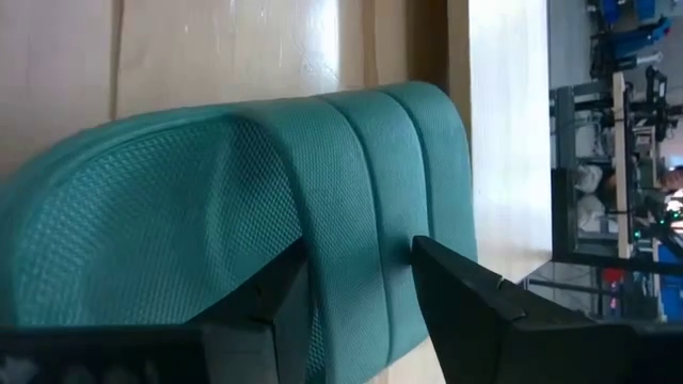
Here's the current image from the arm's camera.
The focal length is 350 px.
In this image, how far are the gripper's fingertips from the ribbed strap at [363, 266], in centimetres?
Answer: 1.1 centimetres.
